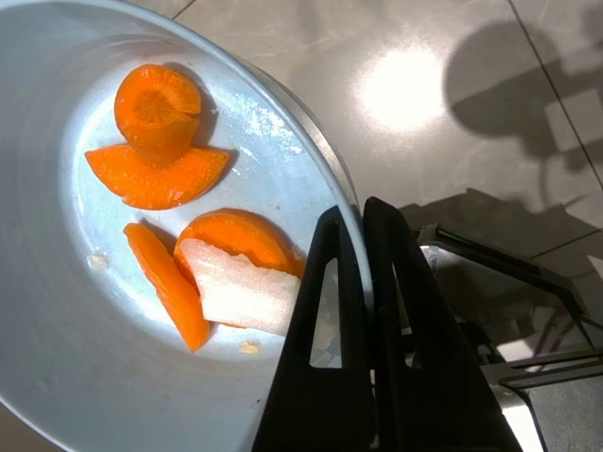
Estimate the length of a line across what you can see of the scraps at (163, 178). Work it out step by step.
True size: about 3.4 cm
Endpoints: (96, 176), (219, 180)
Apparent size = sqrt((219 - 96)^2 + (180 - 176)^2) = 123 px
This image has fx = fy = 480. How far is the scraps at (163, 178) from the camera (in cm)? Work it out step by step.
Distance from the camera = focal length * true size / apparent size = 480 * 3.4 / 123 = 13.3 cm
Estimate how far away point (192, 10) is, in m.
0.770
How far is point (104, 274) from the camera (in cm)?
14.7
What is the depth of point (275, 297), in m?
0.128
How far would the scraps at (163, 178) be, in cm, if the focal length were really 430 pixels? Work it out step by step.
Distance from the camera = focal length * true size / apparent size = 430 * 3.4 / 123 = 11.9 cm
